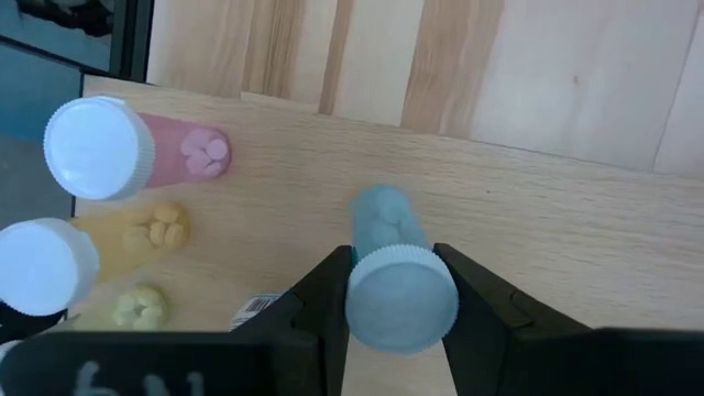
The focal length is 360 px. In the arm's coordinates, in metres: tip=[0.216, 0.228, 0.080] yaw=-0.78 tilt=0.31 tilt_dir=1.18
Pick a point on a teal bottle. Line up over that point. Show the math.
Teal bottle: pixel (393, 274)
Going straight down, the gripper lands at: (391, 262)
Error right in the image ≈ 0.001 m
Error up in the image ≈ 0.004 m
Image right, in the arm's axes = (cos(yaw), sin(yaw)) = (cos(-0.78), sin(-0.78)) = (0.711, -0.703)
Image up, in the arm's axes = (-sin(yaw), cos(yaw)) = (0.703, 0.711)
Move = error right × image right + error up × image up = 0.001 × (0.711, -0.703) + 0.004 × (0.703, 0.711) = (0.004, 0.002) m
Target = tip + move = (0.216, 0.228) + (0.004, 0.002) = (0.220, 0.230) m
Distance to move = √(0.004² + 0.002²) = 0.004 m
Lined up before the move (within 0.02 m)? 0.004 < 0.02, so yes
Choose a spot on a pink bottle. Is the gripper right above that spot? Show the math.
Pink bottle: pixel (131, 151)
Going straight down, the gripper lands at: (391, 262)
Error right in the image ≈ -0.066 m
Error up in the image ≈ 0.032 m
Image right, in the arm's axes = (cos(yaw), sin(yaw)) = (cos(-0.78), sin(-0.78)) = (0.711, -0.703)
Image up, in the arm's axes = (-sin(yaw), cos(yaw)) = (0.703, 0.711)
Move = error right × image right + error up × image up = -0.066 × (0.711, -0.703) + 0.032 × (0.703, 0.711) = (-0.024, 0.069) m
Target = tip + move = (0.216, 0.228) + (-0.024, 0.069) = (0.192, 0.297) m
Distance to move = √((-0.024)² + 0.069²) = 0.073 m
Lined up (within 0.02 m)? 0.073 ≥ 0.02, so no
